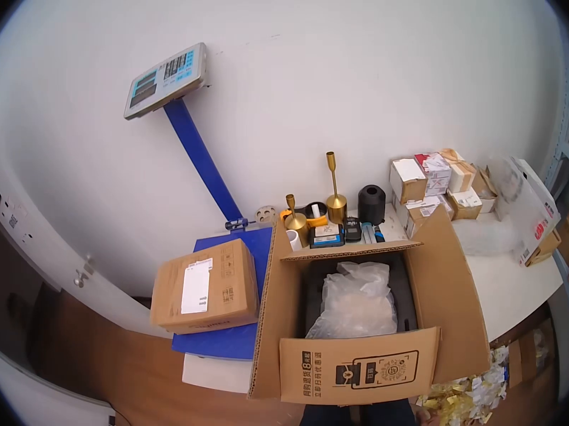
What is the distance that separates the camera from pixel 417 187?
1.786 feet

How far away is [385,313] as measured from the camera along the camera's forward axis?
0.35 metres

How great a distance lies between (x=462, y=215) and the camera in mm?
521

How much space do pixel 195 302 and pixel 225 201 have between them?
13.66 inches

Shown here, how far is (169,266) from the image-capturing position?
1.819 ft

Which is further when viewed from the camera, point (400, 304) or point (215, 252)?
point (215, 252)

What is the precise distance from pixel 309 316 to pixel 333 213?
1.344 feet

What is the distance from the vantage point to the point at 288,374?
0.872 ft

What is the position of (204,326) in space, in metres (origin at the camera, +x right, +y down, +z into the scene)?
(-0.189, 0.268, 0.443)

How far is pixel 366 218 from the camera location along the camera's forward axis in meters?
0.70

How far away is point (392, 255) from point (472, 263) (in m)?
0.35

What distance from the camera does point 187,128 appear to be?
0.51 metres

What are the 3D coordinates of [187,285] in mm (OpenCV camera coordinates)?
(-243, 182, 489)

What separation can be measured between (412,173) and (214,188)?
1.957 ft

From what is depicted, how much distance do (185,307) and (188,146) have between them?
41.5 cm

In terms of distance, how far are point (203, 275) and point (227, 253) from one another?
85 mm

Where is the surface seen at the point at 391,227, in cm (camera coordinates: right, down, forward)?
(36.5, 5.1, 68.3)

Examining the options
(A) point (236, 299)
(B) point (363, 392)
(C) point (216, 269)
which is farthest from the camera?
(C) point (216, 269)

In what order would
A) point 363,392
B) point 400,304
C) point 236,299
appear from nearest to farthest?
point 363,392 < point 400,304 < point 236,299

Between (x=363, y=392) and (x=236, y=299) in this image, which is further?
(x=236, y=299)

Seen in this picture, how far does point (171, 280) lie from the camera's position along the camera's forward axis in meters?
0.51

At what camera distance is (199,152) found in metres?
0.56
